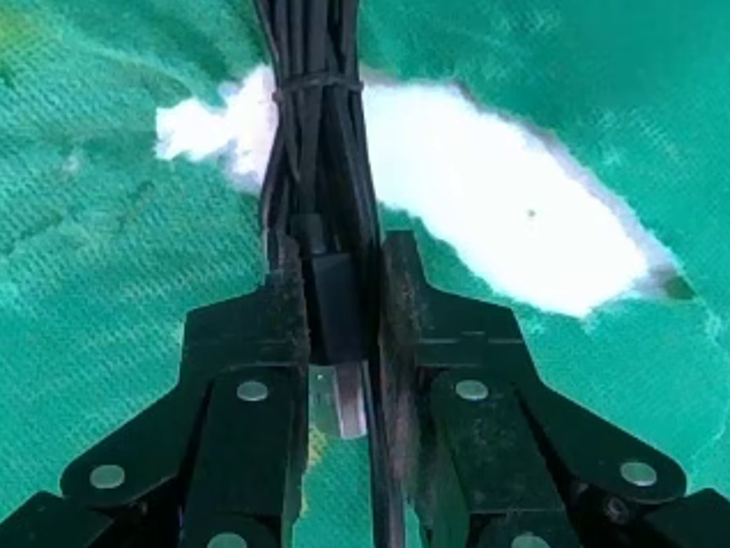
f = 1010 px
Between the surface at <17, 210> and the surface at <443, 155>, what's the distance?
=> About 81 millimeters apart.
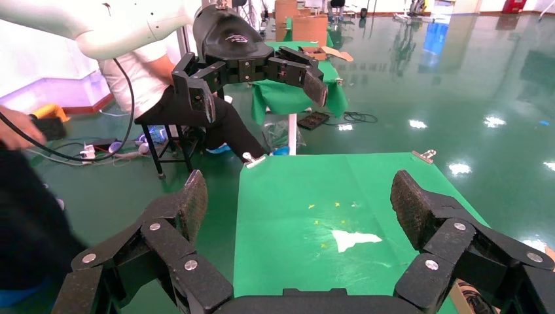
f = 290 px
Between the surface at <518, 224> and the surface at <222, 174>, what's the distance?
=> About 1860 millimeters apart.
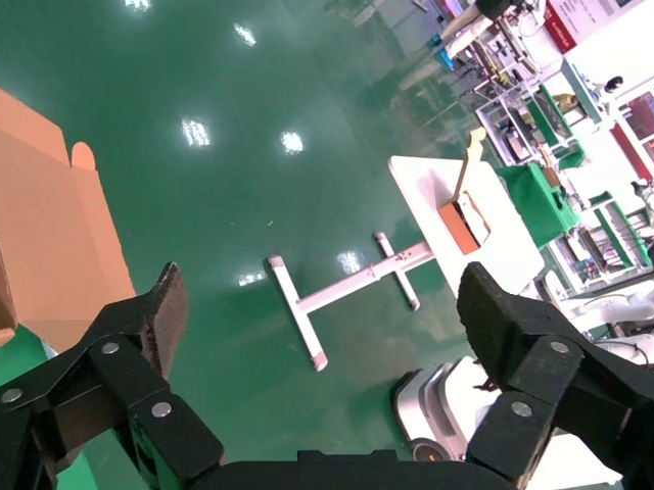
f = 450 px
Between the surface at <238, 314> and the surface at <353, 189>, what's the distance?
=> About 1331 millimeters apart.
